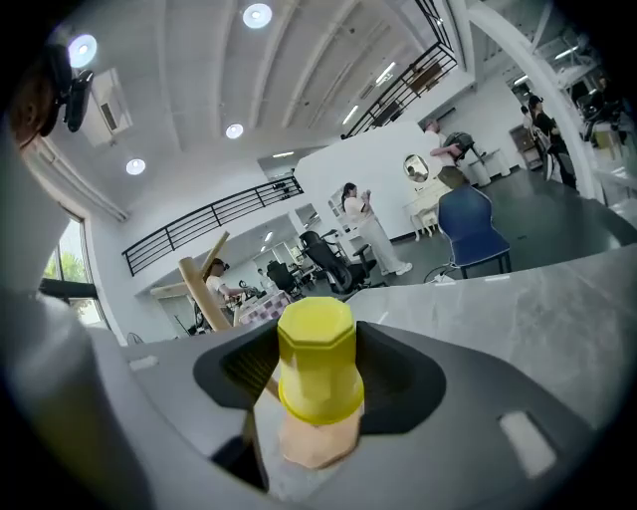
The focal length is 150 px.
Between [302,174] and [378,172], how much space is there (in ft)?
9.525

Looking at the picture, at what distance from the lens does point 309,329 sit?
3.57 inches

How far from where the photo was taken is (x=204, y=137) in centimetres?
390.0

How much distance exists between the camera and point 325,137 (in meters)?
6.557

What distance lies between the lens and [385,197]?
10.273 ft

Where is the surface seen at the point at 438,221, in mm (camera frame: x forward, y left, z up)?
(1040, -977, 222)

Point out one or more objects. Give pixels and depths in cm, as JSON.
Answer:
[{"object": "mug tree", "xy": [204, 298], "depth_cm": 15.8}, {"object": "yellow cup", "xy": [317, 345], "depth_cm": 8.6}]

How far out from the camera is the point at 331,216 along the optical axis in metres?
4.706

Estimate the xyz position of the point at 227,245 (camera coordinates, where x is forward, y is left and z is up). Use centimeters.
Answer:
(429.4, 285.3, 10.2)

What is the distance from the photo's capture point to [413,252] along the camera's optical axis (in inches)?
93.66

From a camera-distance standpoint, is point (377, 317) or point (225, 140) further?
point (225, 140)

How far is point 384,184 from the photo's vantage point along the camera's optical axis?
2999mm

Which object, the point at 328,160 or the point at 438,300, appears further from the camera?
the point at 328,160

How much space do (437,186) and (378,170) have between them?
1.272 m

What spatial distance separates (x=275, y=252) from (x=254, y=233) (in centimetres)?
285.1

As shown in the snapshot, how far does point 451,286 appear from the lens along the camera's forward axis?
310mm

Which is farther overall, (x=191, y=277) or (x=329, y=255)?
(x=329, y=255)

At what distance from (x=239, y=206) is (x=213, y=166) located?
1.836 metres
